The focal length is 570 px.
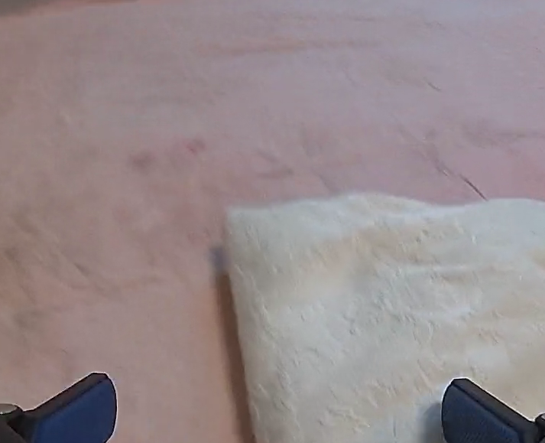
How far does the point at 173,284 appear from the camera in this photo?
0.253 m

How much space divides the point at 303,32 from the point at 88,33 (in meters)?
0.219

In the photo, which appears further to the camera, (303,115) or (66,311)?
(303,115)

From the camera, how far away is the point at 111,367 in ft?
0.702

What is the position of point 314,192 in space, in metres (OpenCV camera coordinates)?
(0.023, -0.016, 0.311)

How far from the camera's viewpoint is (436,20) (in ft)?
1.866

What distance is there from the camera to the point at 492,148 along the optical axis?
35.3cm

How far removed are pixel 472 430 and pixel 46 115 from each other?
373 mm

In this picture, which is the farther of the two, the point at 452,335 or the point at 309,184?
the point at 309,184

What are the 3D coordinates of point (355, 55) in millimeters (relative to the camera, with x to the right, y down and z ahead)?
(71, -144, 478)

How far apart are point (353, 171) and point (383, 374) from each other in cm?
17.7

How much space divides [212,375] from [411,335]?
0.079 m

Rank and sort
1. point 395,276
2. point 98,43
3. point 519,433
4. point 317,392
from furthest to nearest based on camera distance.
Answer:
point 98,43
point 395,276
point 317,392
point 519,433

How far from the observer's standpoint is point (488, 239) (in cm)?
20.8

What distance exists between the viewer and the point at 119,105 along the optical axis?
0.405 meters

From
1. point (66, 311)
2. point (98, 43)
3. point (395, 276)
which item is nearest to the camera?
point (395, 276)

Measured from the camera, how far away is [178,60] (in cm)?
47.2

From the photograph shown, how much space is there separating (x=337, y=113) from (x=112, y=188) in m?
0.163

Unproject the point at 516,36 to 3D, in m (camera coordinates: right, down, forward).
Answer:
(0.255, -0.198, 0.541)

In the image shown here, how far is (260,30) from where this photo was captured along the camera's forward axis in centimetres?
53.5

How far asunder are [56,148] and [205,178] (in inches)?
4.37

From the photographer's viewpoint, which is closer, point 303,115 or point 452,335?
point 452,335

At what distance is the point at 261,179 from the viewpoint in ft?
1.062
